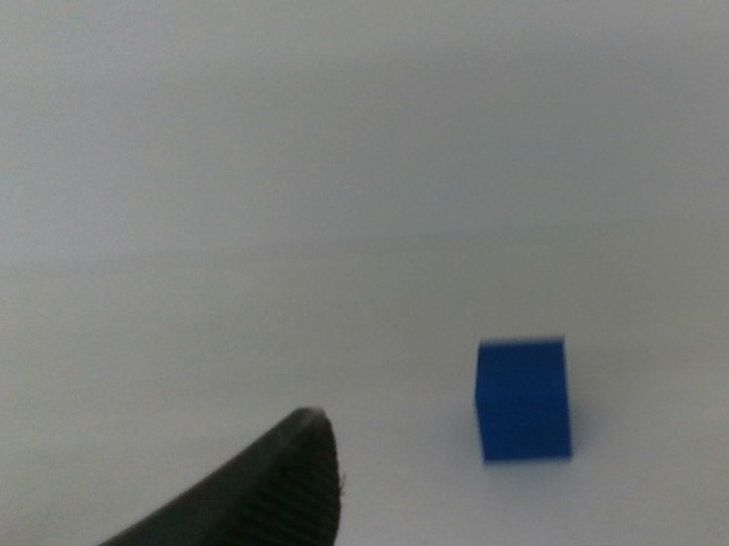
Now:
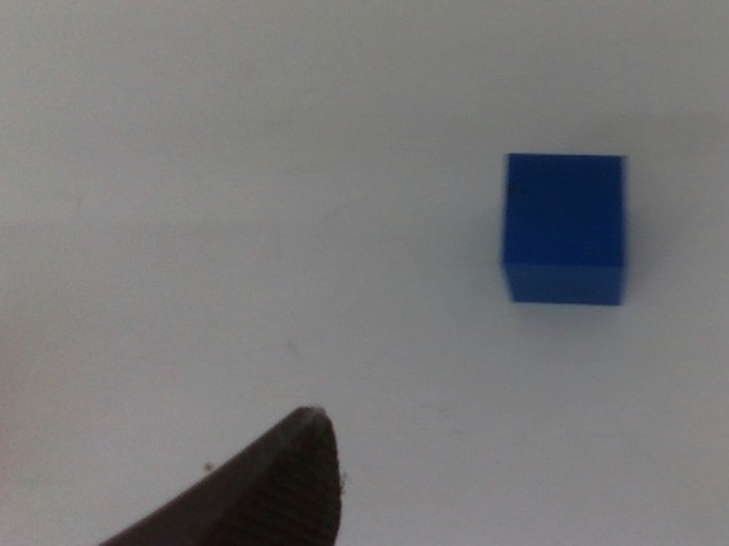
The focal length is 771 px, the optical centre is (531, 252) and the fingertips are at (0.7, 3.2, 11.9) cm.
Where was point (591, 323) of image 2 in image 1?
[548, 474]
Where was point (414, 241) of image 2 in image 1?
[402, 432]
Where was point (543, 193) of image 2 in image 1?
[505, 367]
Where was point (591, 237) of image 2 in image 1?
[544, 388]
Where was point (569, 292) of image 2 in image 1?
[529, 442]
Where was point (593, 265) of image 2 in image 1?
[547, 405]
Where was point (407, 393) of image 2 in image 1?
[393, 534]
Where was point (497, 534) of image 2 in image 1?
out of view
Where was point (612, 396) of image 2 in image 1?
[569, 522]
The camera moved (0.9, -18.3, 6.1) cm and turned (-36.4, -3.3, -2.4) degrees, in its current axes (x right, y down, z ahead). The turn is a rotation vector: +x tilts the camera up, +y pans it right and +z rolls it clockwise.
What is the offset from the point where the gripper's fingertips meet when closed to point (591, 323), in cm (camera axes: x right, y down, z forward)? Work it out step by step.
Same point in image 1: (548, 474)
Lens distortion: small
Without the rotation = (548, 474) rotated by (36.4, 3.3, 2.4) degrees = (596, -32)
Parallax in y = -32 - 323 = -355 px
Pixels from centre = -32 - 252 = -284 px
Depth = (focal length × move down - pixels from centre × move ahead) / parallax = (771 × (-18.3) - (-284) × 6.1) / (-355) = (-14109.3 - (-1732.4)) / (-355) = -12376.9 / (-355) = 34.9 cm
Right of the camera = (x - centre x) × depth / focal length = (591 - 531) × 34.9 / 771 = 2.7 cm
Down from the camera = (y - centre y) × depth / focal length = (323 - 252) × 34.9 / 771 = 3.2 cm
From the fingertips = (right, down, depth) - fingertips = (2.7, 3.2, 34.9) - (0.7, 3.2, 11.9) = (2.0, 0.0, 23.0) cm
Would closing now pinch that exact spot? no
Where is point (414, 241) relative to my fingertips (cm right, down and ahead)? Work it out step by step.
Same point in image 1: (402, 432)
Lens distortion: small
Without the rotation = (402, 432) rotated by (36.4, 3.3, 2.4) degrees = (445, -84)
Parallax in y = -84 - 241 = -325 px
Pixels from centre = -84 - 252 = -336 px
Depth = (focal length × move down - pixels from centre × move ahead) / parallax = (771 × (-18.3) - (-336) × 6.1) / (-325) = (-14109.3 - (-2049.6)) / (-325) = -12059.7 / (-325) = 37.1 cm
Right of the camera = (x - centre x) × depth / focal length = (414 - 531) × 37.1 / 771 = -5.6 cm
Down from the camera = (y - centre y) × depth / focal length = (241 - 252) × 37.1 / 771 = -0.5 cm
From the fingertips = (right, down, depth) - fingertips = (-5.6, -0.5, 37.1) - (0.7, 3.2, 11.9) = (-6.3, -3.7, 25.2) cm
Would closing now pinch that exact spot? no
